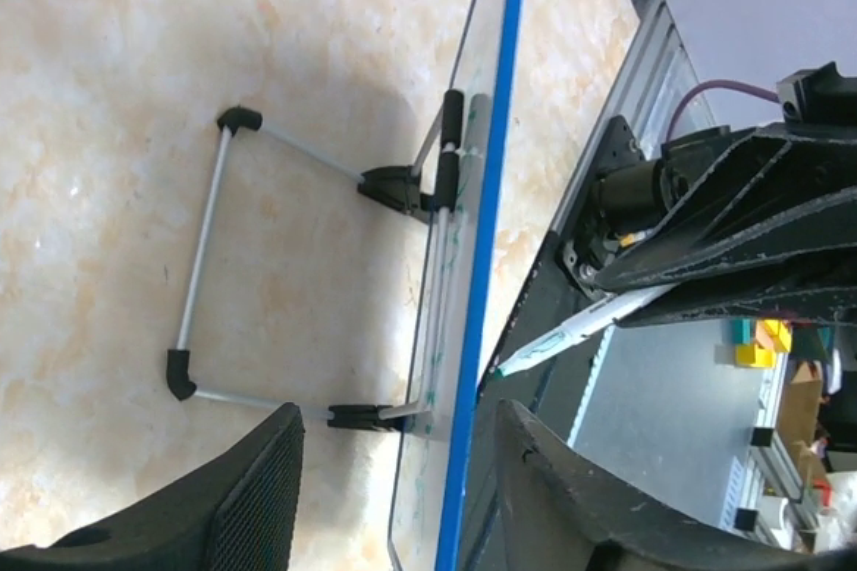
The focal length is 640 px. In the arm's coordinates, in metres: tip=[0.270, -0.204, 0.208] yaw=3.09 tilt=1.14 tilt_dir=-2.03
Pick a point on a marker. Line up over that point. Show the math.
Marker: pixel (611, 308)
Spot straight below the gripper: (120, 411)
Error right in the picture ~ 0.112 m
Error up in the picture ~ 0.039 m
Picture right, in the arm's axes = (cos(yaw), sin(yaw)) = (cos(3.09), sin(3.09)) = (-0.999, 0.052)
Picture up, in the arm's axes = (-sin(yaw), cos(yaw)) = (-0.052, -0.999)
Move = error right * picture right + error up * picture up = 0.112 * (-0.999, 0.052) + 0.039 * (-0.052, -0.999) = (-0.114, -0.033) m
Goal = tip + move = (0.270, -0.204) + (-0.114, -0.033) = (0.156, -0.237) m
Length of the move = sqrt((-0.114)**2 + (-0.033)**2) = 0.119 m
Lined up before moving (within 0.02 m)? 0.119 >= 0.02, so no
